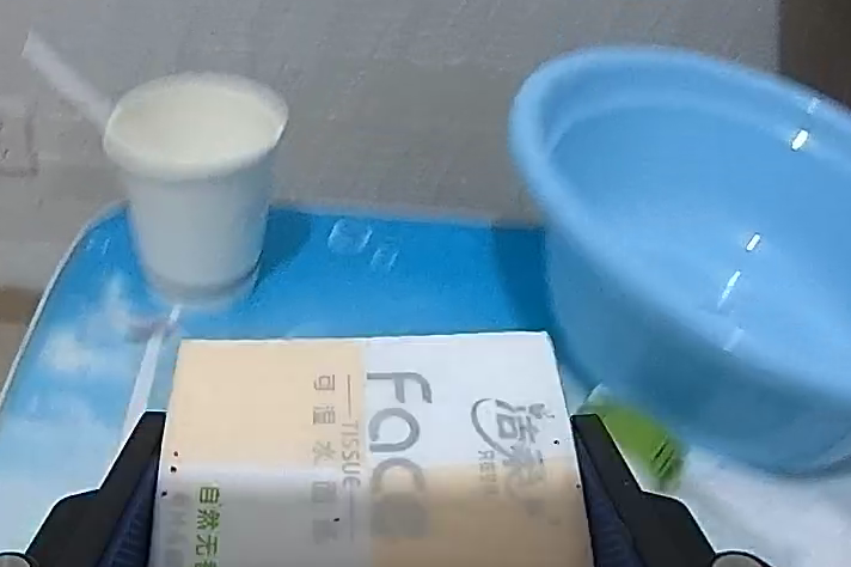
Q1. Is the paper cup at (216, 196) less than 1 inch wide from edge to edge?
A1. No

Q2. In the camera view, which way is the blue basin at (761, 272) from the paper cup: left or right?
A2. Right

